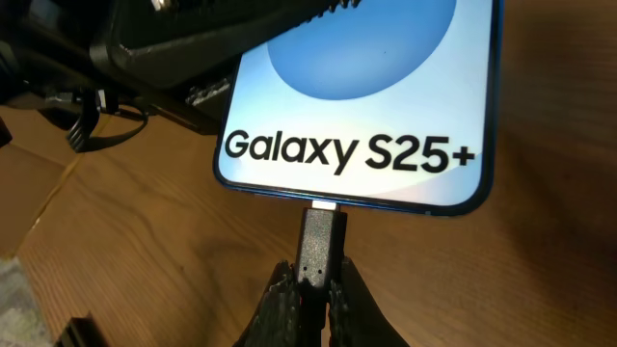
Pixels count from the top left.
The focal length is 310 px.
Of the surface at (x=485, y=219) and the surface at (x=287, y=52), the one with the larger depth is the surface at (x=485, y=219).
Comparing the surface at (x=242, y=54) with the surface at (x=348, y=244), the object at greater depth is the surface at (x=348, y=244).
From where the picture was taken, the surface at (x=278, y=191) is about 0.08 metres away.
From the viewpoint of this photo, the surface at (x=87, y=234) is 0.53 metres away.
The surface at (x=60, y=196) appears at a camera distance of 0.65 metres.
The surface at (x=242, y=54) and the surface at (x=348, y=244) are 0.23 metres apart.
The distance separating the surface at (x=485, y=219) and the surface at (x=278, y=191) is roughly 0.22 metres.
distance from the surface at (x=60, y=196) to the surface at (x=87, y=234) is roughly 0.19 metres
